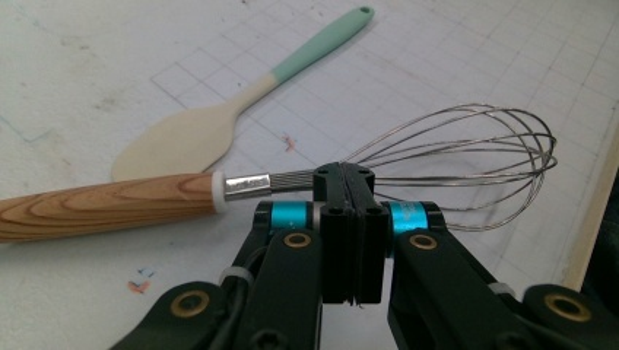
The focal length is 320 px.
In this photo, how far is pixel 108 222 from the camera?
0.131 meters

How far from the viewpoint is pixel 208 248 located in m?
0.143

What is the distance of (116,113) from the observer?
17.8 cm

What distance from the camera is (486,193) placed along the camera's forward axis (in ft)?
0.553

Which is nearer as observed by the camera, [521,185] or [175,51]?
[521,185]

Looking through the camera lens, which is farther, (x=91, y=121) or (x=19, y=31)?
(x=19, y=31)

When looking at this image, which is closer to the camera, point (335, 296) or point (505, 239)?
point (335, 296)

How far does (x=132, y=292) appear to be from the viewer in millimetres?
132

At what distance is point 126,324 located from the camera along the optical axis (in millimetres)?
126

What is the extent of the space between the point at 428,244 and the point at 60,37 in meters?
0.257

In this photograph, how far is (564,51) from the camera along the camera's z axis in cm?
23.6

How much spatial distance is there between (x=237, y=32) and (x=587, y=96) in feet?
0.799

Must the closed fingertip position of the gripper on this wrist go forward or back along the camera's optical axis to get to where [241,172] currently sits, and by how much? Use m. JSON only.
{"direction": "forward", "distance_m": 0.051}

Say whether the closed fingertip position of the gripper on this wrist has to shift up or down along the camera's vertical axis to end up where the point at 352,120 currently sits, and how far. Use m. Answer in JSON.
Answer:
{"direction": "up", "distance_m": 0.039}

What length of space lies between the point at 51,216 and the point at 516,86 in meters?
0.270

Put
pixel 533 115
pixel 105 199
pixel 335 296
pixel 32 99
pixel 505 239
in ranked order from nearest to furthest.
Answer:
pixel 335 296
pixel 105 199
pixel 505 239
pixel 32 99
pixel 533 115

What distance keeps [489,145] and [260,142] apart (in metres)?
0.133

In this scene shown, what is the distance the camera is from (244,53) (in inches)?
8.29

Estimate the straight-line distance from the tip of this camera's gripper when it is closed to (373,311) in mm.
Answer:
57

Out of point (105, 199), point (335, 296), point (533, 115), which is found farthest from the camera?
point (533, 115)

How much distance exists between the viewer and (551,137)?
19.1 centimetres

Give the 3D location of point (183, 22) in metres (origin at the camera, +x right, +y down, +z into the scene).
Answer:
(-0.089, -0.107, 0.222)

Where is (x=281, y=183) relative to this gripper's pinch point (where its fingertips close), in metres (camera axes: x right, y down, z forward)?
(-0.022, -0.004, 0.025)

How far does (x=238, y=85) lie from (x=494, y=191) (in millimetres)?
159

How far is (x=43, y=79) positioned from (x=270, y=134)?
142 mm

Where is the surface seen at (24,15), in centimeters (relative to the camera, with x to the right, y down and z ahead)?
(-19.5, -10.9, 21.5)

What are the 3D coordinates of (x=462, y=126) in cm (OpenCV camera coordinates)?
(9.2, -2.9, 19.1)
